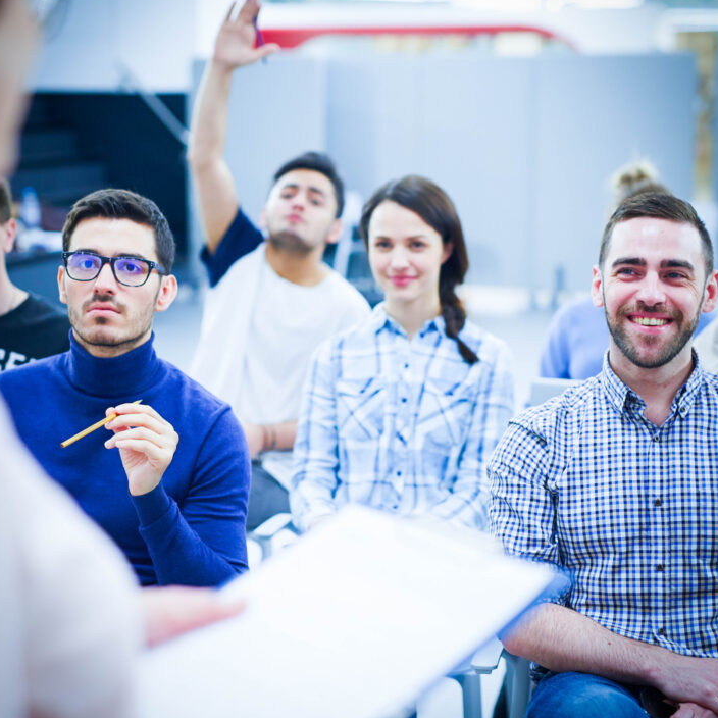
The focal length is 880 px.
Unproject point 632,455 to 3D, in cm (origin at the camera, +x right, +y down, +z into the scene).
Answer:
(49, 17, 159)

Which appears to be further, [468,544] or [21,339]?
[21,339]

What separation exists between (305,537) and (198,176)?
6.21 feet

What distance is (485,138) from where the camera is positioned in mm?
6657

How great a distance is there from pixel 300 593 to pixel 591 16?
14.7 metres

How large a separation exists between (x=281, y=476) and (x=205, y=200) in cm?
87

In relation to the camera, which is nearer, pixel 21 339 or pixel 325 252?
pixel 21 339

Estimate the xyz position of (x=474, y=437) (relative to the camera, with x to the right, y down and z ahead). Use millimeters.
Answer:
(279, 188, 2131)

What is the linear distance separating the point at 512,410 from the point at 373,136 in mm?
4967

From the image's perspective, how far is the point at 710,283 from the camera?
1719mm

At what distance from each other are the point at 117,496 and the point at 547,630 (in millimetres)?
762

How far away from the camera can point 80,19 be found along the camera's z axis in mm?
7561

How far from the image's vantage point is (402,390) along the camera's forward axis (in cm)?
218

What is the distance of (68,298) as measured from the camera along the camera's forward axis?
1641 millimetres

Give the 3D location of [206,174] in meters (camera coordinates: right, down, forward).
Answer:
(-0.45, -0.55, 2.61)

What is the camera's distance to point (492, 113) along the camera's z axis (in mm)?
6613

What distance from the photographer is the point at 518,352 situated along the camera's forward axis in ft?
19.1

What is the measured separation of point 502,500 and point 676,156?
5531 mm

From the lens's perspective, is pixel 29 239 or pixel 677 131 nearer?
pixel 29 239

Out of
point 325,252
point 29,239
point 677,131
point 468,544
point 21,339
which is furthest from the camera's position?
point 677,131

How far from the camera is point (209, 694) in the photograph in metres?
0.74

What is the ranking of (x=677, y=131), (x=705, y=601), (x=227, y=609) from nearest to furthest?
(x=227, y=609) → (x=705, y=601) → (x=677, y=131)

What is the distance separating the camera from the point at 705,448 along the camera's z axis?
157 cm
